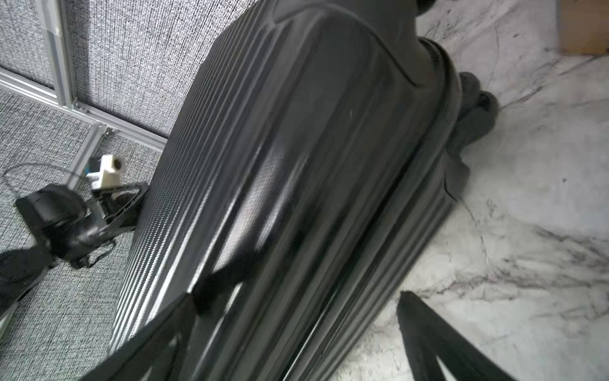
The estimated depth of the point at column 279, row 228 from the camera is 3.3 in.
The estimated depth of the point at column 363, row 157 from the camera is 3.4 in.
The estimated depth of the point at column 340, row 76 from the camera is 3.1 in.
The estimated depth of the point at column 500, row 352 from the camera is 6.3 in.
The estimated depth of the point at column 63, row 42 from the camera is 17.8 in.
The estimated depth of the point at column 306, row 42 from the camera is 3.3 in.
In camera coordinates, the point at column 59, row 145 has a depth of 23.3 in.
